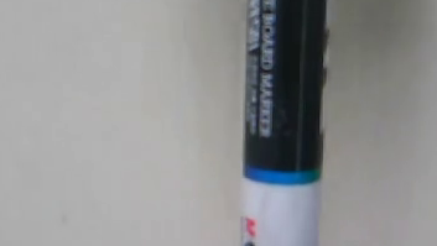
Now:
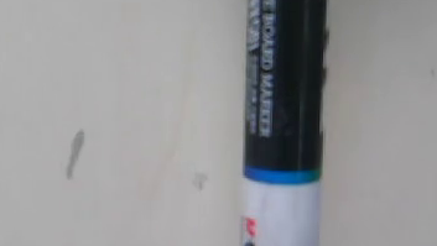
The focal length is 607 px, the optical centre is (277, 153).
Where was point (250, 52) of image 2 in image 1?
moved
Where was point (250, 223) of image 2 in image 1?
moved
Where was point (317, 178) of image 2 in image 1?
moved
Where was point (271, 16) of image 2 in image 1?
moved
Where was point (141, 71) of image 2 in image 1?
out of view
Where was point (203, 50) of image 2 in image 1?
out of view
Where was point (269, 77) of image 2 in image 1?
moved
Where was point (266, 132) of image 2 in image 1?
moved
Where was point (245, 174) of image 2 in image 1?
moved
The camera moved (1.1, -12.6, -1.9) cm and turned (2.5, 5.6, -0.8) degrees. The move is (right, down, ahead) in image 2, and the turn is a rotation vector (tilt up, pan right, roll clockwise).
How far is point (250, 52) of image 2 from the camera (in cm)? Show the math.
In image 1: it moved, so can't triangulate
Depth ≈ 10.5 cm
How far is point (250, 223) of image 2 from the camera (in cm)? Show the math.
In image 1: it moved, so can't triangulate
Depth ≈ 11.0 cm
